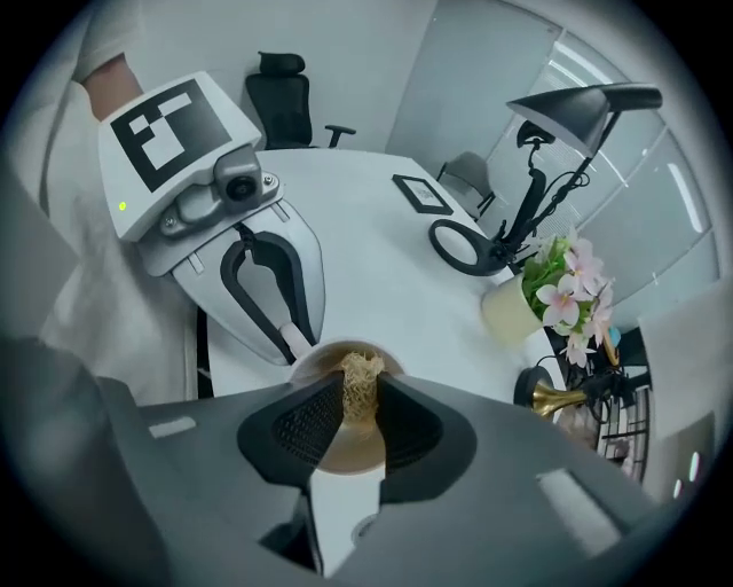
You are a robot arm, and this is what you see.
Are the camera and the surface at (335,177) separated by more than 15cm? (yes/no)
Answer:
Yes
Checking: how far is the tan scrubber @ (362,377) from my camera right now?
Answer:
10.3cm
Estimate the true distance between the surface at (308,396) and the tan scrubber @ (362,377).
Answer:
4.3cm
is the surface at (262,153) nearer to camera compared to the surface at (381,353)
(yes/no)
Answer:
No
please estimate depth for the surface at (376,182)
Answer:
39.1cm
